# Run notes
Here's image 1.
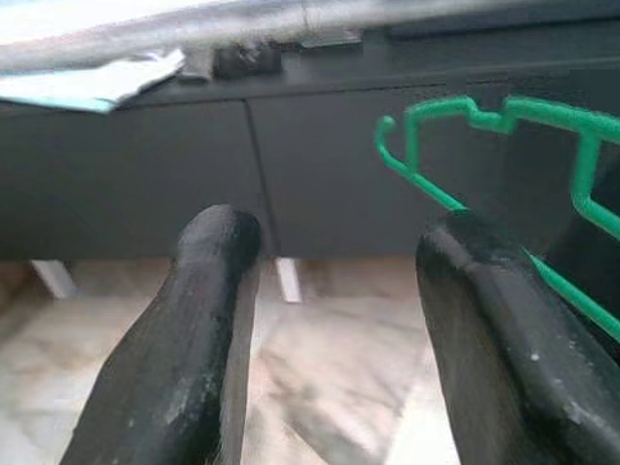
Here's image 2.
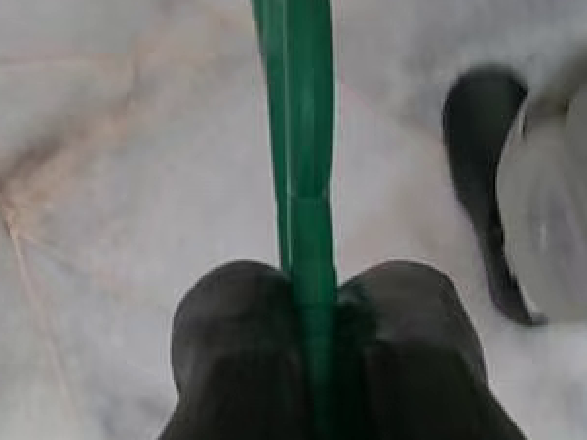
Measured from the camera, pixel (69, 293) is 26 inches away.
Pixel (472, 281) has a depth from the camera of 24 inches.
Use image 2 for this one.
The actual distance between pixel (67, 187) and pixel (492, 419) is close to 25 inches.
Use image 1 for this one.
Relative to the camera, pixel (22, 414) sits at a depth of 40 inches.
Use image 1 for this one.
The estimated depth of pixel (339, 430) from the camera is 36 inches.
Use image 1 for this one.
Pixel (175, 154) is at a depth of 33 inches.
